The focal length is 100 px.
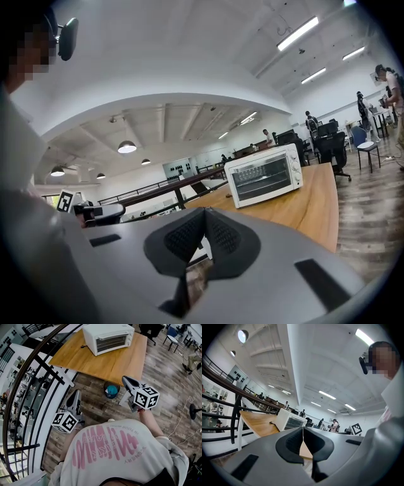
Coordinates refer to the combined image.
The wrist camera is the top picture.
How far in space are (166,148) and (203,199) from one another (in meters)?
5.776

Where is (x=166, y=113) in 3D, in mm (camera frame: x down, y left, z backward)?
(-2066, 1565, -3726)

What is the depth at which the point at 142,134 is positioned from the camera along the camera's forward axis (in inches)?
174.34

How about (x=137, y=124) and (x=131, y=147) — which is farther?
(x=137, y=124)

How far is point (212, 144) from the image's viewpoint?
6358 millimetres

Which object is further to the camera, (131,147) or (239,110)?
(239,110)

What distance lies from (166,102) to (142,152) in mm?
5229

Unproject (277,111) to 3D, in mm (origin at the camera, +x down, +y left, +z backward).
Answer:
(-1890, -2841, -2776)

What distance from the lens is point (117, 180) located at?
4709 millimetres

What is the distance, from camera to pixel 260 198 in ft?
1.476

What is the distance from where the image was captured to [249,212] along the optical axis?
42.5 centimetres

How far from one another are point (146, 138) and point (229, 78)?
5.112 m

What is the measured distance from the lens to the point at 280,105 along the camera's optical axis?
2753mm

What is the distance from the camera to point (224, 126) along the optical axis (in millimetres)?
5699

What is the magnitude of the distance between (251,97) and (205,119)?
324.8 cm

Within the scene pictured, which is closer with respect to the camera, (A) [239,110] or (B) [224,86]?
(B) [224,86]

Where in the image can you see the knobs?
(294, 167)

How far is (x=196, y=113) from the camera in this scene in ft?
13.538
